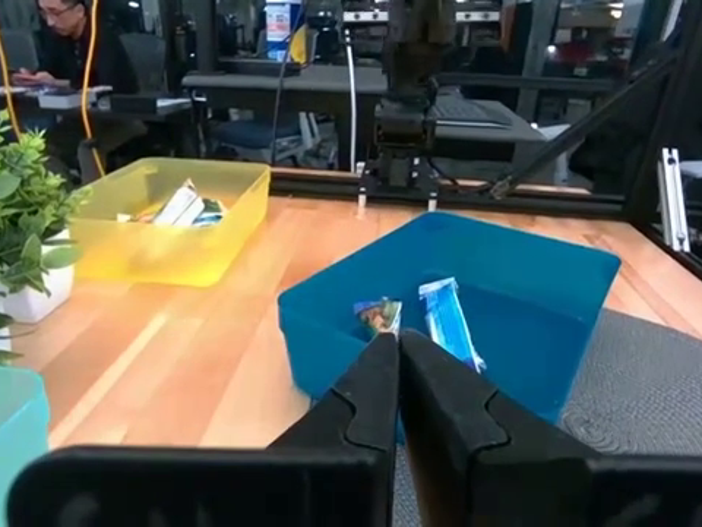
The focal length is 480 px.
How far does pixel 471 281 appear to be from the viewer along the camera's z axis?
51.1 centimetres

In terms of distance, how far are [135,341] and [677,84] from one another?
744mm

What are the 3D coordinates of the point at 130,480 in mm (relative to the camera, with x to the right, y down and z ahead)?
(-17, 16, 35)

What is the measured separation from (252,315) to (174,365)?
93 mm

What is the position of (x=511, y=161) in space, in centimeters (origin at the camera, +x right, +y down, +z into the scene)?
(35.2, -22.3, 105.0)

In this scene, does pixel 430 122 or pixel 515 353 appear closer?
pixel 515 353

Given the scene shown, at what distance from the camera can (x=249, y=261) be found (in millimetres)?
552

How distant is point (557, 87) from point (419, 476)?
4082 millimetres

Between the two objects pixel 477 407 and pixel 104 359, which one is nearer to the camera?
pixel 477 407

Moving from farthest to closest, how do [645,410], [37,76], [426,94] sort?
[37,76] → [426,94] → [645,410]

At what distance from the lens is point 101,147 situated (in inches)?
86.65

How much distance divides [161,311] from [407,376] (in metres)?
0.403

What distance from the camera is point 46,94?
2080mm

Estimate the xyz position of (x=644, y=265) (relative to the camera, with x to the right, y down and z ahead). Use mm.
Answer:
(367, 3, 597)

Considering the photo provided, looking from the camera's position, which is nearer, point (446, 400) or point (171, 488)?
point (171, 488)

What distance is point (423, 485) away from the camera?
0.271 feet

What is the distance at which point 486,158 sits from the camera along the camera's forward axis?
105.1cm

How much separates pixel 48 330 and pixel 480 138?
2.916ft

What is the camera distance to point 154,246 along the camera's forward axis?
465 millimetres

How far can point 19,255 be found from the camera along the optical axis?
33.0 cm

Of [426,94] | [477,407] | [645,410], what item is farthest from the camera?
[426,94]

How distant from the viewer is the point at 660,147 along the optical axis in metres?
0.683

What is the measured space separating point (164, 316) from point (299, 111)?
29.26 inches
